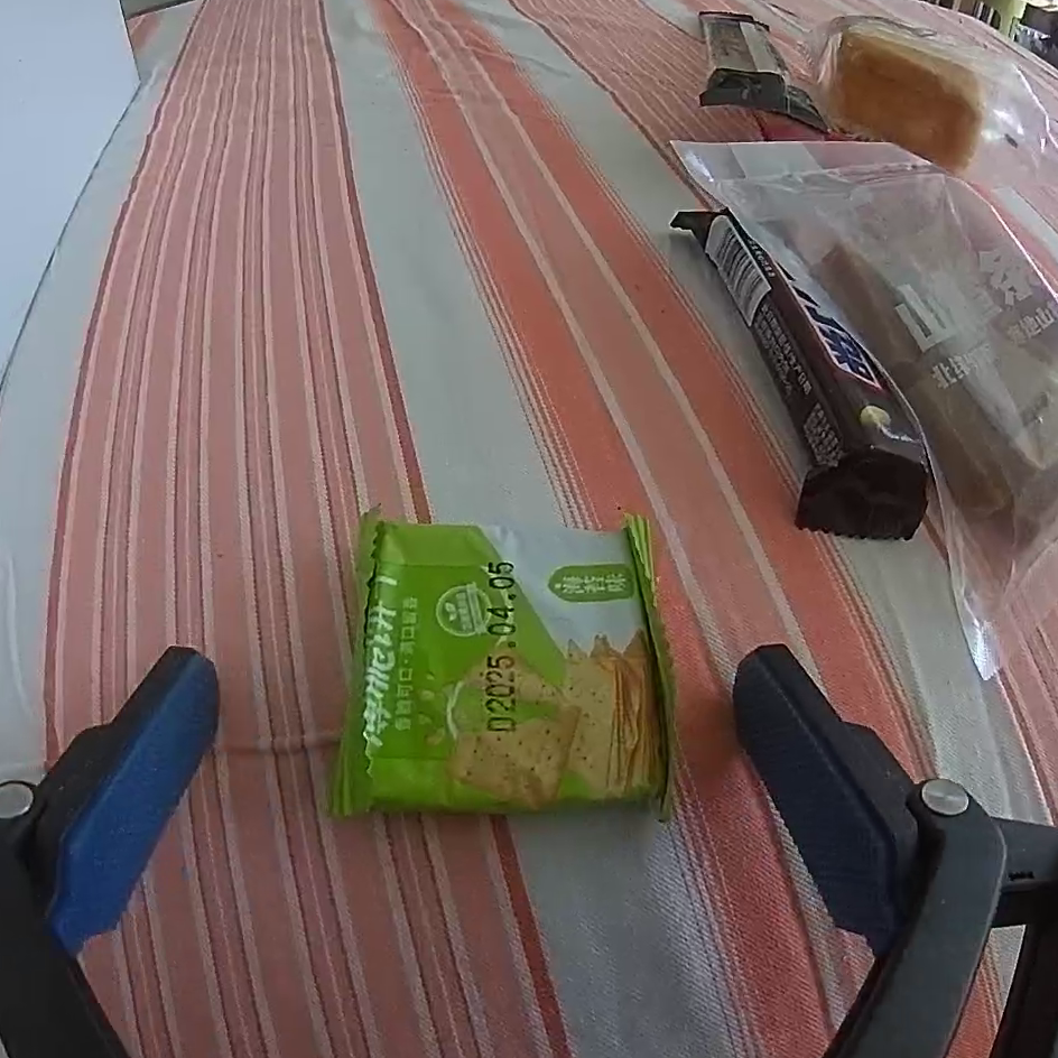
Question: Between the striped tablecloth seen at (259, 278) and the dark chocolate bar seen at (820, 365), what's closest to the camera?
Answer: The dark chocolate bar is nearer the lens.

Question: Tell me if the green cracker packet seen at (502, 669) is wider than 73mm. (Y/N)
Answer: N.

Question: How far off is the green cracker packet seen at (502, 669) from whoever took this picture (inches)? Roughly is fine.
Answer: Maybe 4in.

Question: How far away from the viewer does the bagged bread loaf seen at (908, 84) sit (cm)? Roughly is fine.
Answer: Depth: 20cm.

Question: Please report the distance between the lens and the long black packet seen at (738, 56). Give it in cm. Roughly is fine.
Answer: Maybe 24cm.

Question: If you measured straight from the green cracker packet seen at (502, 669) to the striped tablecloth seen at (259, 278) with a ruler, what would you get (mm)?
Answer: ~130mm

